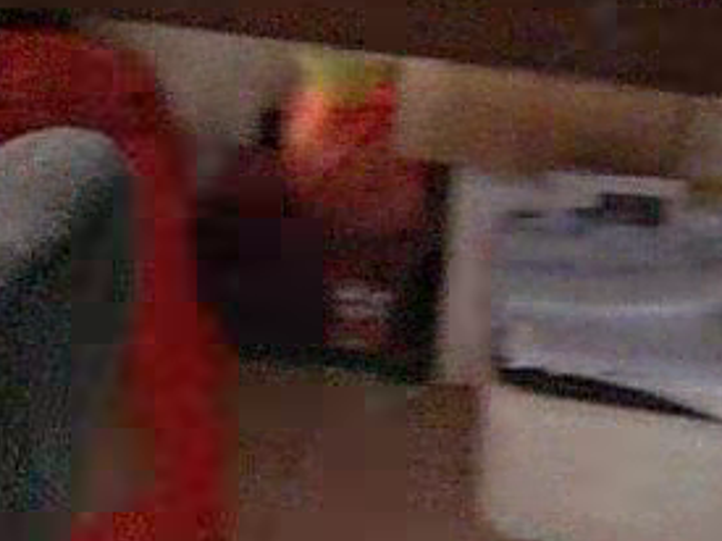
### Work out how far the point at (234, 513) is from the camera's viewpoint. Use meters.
1.118 m, roughly.

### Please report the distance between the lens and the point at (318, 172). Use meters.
1.196 m, roughly.

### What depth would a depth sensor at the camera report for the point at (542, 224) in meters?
1.087 m from the camera.

